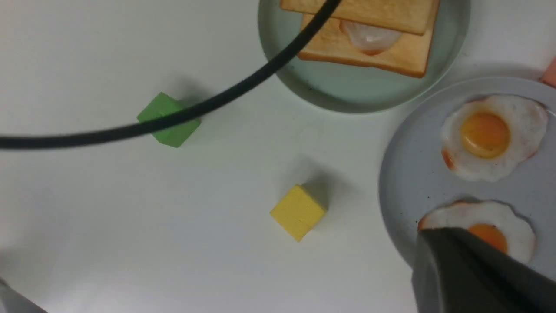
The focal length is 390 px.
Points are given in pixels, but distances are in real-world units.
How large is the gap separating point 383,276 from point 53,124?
1.223ft

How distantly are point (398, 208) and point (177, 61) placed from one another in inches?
10.23

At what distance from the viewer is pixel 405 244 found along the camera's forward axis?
13.31 inches

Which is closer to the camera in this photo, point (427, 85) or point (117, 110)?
point (427, 85)

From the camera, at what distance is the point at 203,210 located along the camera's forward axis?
0.39 meters

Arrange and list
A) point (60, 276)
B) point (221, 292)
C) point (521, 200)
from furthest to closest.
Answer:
point (60, 276)
point (221, 292)
point (521, 200)

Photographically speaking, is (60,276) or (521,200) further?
(60,276)

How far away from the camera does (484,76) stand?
1.079 feet

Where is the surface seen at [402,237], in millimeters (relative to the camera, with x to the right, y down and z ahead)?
(100, 63, 341)

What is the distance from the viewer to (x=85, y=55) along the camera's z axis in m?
0.42

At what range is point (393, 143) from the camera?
1.115 ft

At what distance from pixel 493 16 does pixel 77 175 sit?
43.1 cm

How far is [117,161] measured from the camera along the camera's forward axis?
0.41m

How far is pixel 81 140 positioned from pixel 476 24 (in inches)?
15.73

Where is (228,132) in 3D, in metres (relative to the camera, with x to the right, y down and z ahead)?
(-0.057, -0.031, 0.387)

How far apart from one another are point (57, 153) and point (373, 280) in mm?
348

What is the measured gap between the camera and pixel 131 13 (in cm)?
41.7

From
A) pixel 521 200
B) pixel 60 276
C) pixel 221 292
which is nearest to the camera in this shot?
pixel 521 200

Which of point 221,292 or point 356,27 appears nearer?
point 356,27

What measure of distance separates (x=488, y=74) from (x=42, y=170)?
1.482 feet

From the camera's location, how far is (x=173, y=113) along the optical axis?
364 mm

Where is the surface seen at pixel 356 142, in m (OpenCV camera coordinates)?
(0.065, -0.020, 0.363)

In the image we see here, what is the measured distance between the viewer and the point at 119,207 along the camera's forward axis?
40.3cm
